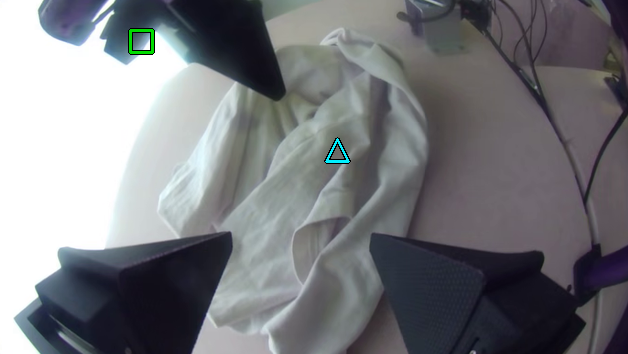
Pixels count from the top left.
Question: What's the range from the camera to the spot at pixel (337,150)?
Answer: About 17.3 cm

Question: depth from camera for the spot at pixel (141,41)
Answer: About 11.0 cm

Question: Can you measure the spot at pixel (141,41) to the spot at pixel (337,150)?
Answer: About 17.0 cm

